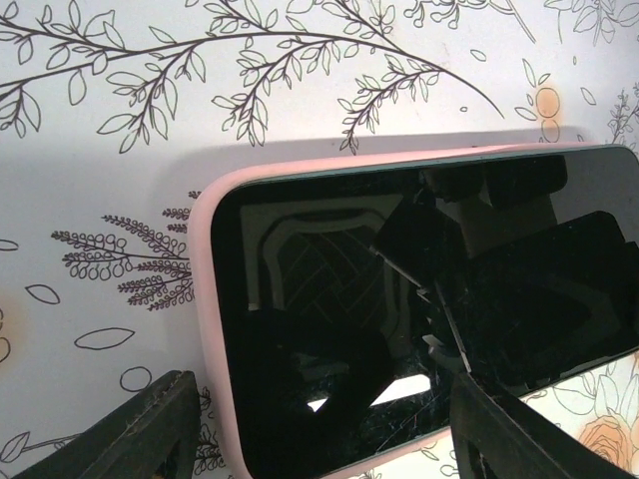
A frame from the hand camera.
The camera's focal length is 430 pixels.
left or right to line up w/ the pink case at <253, 174>? Reply in plain English.
Answer: Relative to the gripper, the pink case at <253, 174> is on the left.
Distance the end effector must still advance to come level with the pink case at <253, 174>? Reply in plain English.
Answer: The along-axis distance from the fingertips to the pink case at <253, 174> works out to 2.3 cm.
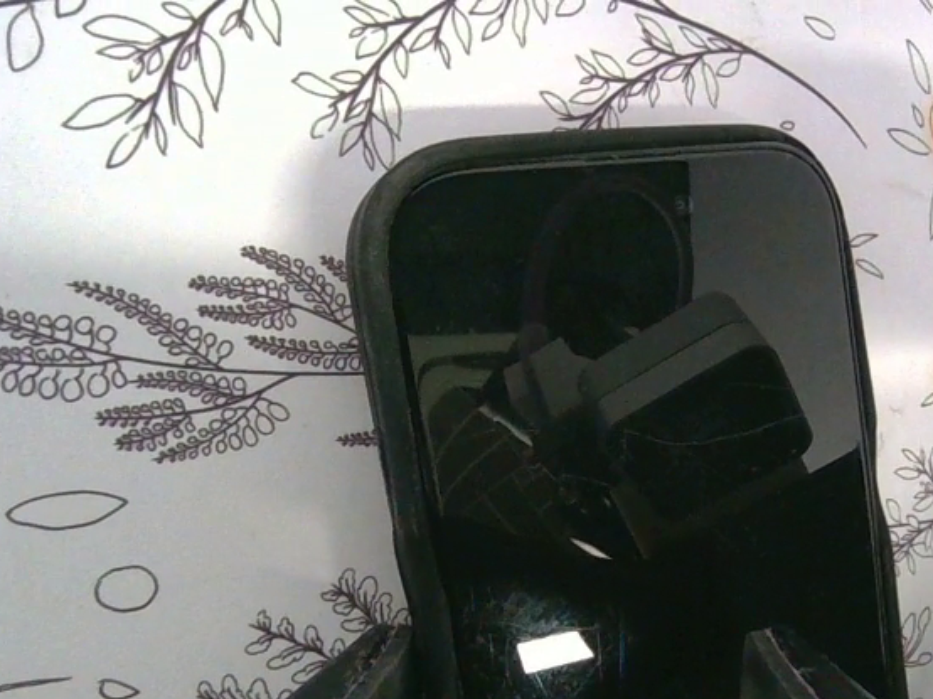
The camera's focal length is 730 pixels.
Distance the end effector must still advance to come level with the black phone case at <544, 150>? Reply in plain English.
Answer: The along-axis distance from the fingertips to the black phone case at <544, 150> works out to 2.6 cm.
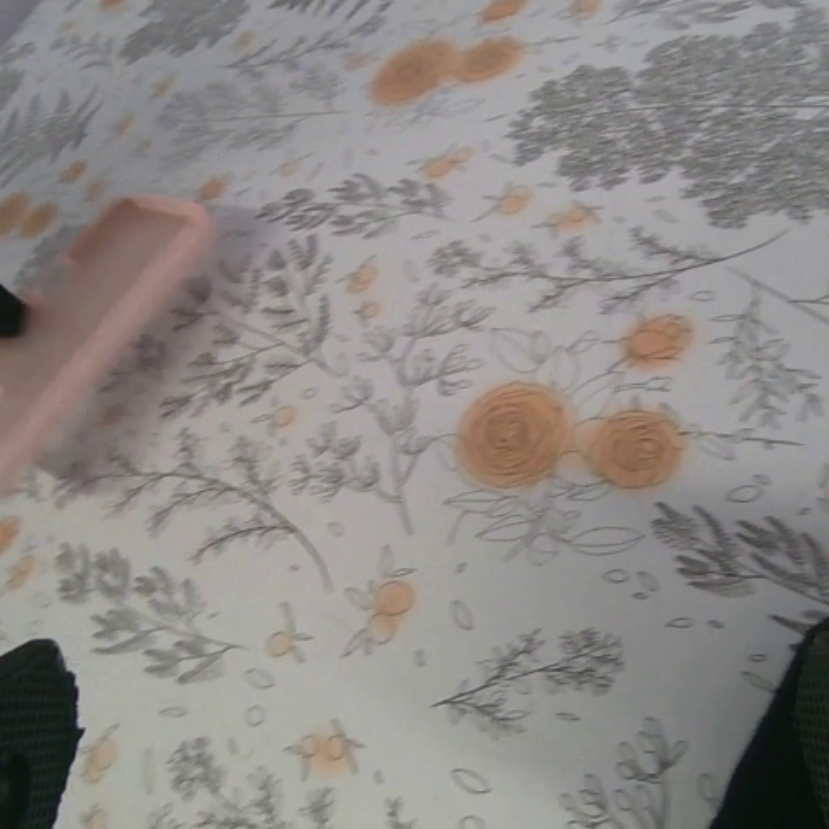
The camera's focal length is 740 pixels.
Distance the end effector must still advance to come level with the pink case at <25, 380>? Reply in plain English.
Answer: The along-axis distance from the fingertips to the pink case at <25, 380> works out to 20.7 cm.
